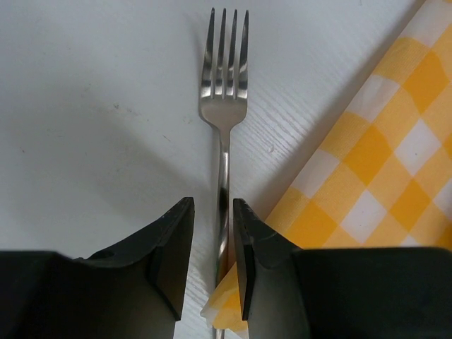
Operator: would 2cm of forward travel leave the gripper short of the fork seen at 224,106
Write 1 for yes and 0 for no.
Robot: 1
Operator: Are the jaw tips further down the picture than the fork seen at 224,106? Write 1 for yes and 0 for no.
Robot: 1
